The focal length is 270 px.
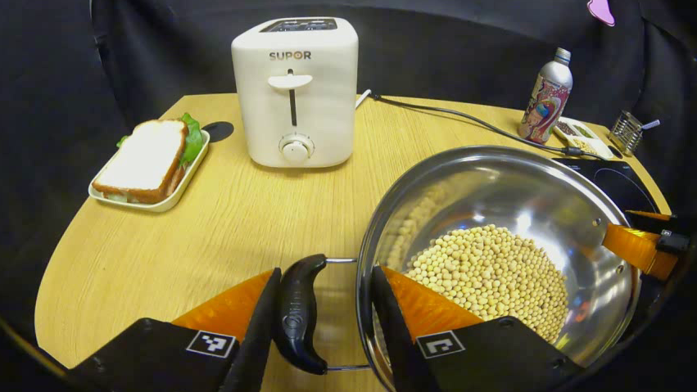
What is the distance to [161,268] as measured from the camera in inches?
6.94

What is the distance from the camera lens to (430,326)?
89 millimetres

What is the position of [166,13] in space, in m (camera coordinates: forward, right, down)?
(0.289, -0.353, -0.387)

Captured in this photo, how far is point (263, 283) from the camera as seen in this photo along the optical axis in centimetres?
12.9

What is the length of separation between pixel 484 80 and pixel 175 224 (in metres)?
0.657

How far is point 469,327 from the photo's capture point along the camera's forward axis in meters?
0.078

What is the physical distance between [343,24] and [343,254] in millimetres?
276

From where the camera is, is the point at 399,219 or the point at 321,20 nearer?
the point at 399,219

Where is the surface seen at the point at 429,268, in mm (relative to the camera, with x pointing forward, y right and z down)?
(195, 64, 66)

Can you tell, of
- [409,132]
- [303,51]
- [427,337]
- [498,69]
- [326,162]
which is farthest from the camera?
[498,69]

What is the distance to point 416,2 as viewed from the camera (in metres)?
0.360

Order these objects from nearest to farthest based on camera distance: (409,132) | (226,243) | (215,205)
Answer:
(226,243) < (215,205) < (409,132)

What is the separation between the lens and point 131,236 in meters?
0.190

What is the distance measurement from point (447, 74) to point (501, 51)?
0.543 ft

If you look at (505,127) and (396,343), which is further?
(505,127)

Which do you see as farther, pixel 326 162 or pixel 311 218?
pixel 326 162

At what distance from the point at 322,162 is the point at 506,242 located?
8.07 inches

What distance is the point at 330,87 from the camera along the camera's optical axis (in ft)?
0.666

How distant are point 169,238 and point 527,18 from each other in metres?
0.801

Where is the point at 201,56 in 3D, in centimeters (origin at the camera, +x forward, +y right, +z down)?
(38.7, -29.2, -30.4)

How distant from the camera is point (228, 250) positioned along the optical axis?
0.202 metres

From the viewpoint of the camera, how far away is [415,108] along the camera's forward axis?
400 mm

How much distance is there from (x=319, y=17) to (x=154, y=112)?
445mm
